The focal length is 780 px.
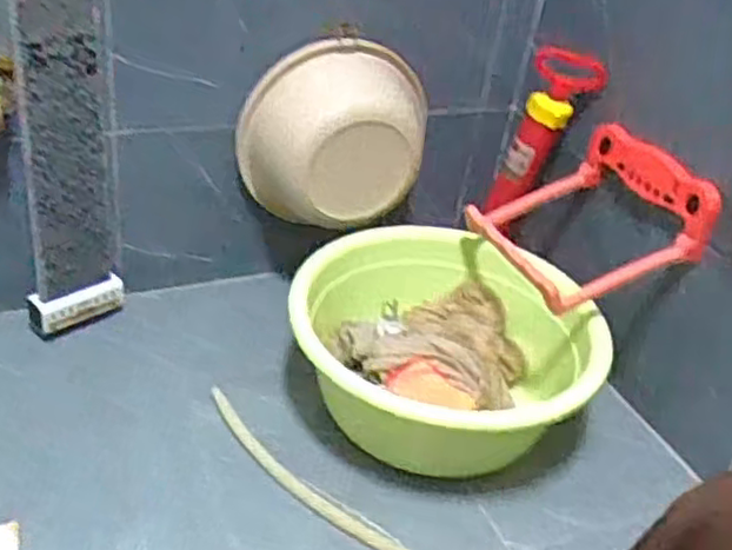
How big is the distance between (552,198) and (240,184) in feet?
1.514

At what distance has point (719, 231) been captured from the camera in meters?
0.997

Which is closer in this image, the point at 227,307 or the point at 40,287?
the point at 40,287

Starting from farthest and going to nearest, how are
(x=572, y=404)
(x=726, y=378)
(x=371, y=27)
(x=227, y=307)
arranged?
(x=371, y=27)
(x=227, y=307)
(x=726, y=378)
(x=572, y=404)

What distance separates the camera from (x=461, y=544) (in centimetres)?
91.5

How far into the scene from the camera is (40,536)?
0.859m

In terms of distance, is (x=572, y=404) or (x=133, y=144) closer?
(x=572, y=404)

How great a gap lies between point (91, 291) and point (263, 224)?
0.937 ft

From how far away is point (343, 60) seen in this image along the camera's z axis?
109.9 centimetres

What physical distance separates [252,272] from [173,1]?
17.15 inches

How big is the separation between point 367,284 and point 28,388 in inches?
19.73

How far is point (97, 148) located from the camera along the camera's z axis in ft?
3.394

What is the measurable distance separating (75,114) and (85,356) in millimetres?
344

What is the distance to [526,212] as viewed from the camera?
3.810ft

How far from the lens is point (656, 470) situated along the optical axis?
103.8 cm

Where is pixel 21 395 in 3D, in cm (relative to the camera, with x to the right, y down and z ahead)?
(-47.0, 16.4, 101.9)

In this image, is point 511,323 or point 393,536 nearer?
point 393,536

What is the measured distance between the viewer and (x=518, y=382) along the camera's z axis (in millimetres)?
1146

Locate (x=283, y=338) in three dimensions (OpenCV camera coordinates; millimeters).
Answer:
(-125, 95, 1150)

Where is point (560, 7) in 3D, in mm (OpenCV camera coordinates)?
(306, -425, 1266)

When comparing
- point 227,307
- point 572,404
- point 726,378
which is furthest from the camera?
point 227,307

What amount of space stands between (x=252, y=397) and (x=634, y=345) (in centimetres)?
51.0

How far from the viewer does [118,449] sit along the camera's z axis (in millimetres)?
978
